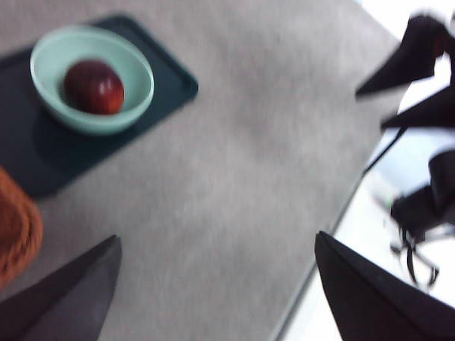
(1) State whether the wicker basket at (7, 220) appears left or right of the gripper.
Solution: Left.
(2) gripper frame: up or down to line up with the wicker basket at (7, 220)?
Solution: Down.
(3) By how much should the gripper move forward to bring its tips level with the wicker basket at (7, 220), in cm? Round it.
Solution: About 13 cm.
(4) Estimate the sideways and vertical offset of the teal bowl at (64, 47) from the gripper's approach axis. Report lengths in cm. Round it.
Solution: 17 cm to the left, then 6 cm up.
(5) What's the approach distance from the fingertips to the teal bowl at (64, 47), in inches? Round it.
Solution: About 12 in.
